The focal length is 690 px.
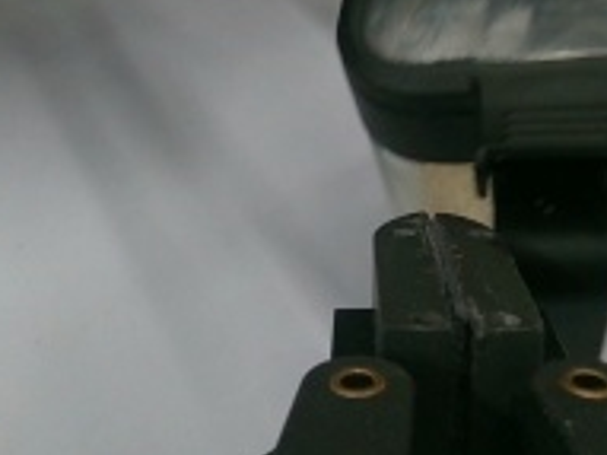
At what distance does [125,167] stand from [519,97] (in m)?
0.169

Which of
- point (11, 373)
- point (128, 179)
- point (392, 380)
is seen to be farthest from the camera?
point (128, 179)

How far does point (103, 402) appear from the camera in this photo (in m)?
0.196

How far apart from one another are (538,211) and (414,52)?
3.6cm

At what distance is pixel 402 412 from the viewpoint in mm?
65

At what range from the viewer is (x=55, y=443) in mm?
193

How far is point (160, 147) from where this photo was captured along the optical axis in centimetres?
24.5

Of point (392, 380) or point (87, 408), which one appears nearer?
point (392, 380)

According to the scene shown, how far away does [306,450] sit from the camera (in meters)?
0.060

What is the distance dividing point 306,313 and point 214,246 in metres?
0.040

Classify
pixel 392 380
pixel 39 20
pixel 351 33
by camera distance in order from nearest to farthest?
pixel 392 380 → pixel 351 33 → pixel 39 20

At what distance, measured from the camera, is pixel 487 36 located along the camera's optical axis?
0.363ft

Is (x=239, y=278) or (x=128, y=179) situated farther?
(x=128, y=179)

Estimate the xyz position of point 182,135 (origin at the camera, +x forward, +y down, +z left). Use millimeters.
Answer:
(245, -32, 41)

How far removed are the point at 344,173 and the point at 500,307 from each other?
14.2cm

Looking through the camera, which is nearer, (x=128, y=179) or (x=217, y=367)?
(x=217, y=367)

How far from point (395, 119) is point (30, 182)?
0.580 ft

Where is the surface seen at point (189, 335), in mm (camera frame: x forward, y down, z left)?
(200, 31, 32)

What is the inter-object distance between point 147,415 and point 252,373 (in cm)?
3.0

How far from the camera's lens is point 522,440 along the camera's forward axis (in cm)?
7.0

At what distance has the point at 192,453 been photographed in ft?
0.590

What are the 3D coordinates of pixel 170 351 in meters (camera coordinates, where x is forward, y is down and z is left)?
(0.199, 0.035, 0.037)

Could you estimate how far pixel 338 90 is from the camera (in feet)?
0.771
